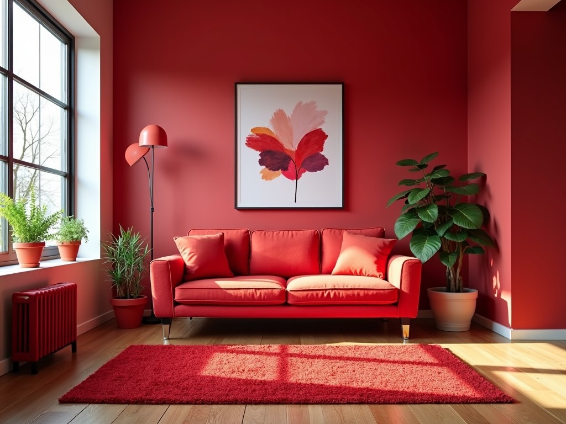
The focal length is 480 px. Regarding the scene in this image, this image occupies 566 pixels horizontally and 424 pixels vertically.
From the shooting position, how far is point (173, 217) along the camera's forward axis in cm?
471

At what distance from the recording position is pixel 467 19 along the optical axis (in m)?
4.74

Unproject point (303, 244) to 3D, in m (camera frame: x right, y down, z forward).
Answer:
(0.19, 0.29, 4.35)

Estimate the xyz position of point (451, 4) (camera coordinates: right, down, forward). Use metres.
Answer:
(1.66, -2.05, 4.75)

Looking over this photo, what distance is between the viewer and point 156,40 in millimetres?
4754

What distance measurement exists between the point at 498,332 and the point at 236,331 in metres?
2.19

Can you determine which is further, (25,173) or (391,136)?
(391,136)

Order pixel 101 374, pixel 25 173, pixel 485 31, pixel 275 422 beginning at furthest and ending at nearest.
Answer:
1. pixel 485 31
2. pixel 25 173
3. pixel 101 374
4. pixel 275 422

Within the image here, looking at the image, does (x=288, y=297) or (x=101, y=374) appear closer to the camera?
(x=101, y=374)

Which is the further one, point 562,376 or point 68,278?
point 68,278

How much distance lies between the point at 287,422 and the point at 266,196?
277 centimetres

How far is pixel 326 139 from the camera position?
15.4 feet

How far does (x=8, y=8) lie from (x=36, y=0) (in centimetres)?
37

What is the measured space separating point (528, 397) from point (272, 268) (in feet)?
7.66

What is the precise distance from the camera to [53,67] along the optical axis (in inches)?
165

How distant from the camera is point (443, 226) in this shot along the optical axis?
407 centimetres

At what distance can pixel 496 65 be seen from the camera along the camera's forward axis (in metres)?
4.11

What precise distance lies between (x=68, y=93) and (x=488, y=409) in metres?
4.18

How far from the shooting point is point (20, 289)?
3.09m

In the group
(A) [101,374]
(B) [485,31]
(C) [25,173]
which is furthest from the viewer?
(B) [485,31]

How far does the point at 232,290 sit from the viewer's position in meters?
3.70

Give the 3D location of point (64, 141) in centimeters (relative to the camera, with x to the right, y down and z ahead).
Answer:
(-199, -65, 439)

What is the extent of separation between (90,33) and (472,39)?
3.59m
